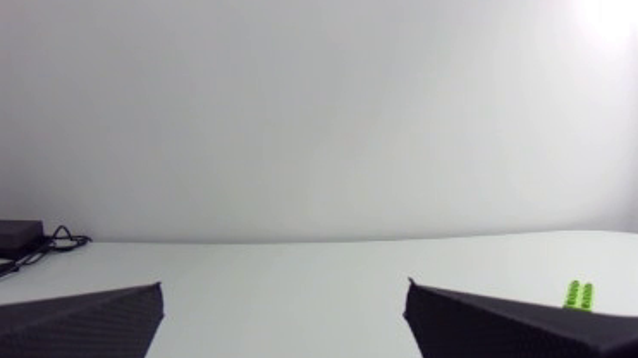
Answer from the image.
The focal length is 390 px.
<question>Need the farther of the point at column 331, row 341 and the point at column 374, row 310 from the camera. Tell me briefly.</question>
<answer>The point at column 374, row 310 is the farther one.</answer>
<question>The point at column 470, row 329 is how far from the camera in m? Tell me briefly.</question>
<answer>Depth: 0.077 m.</answer>
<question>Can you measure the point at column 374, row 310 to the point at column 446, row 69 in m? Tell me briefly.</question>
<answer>Approximately 0.531 m.</answer>
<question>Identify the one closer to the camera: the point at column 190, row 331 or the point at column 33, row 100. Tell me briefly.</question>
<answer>The point at column 190, row 331, I think.</answer>
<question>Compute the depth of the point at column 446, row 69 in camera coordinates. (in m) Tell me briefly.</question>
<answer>Depth: 0.781 m.</answer>
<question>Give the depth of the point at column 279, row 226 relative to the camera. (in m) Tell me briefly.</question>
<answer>0.795 m or so.</answer>
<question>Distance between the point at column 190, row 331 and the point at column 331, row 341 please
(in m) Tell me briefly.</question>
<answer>I'd say 0.172 m.</answer>
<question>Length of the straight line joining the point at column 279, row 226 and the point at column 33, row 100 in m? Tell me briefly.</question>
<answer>Straight line: 0.619 m.</answer>
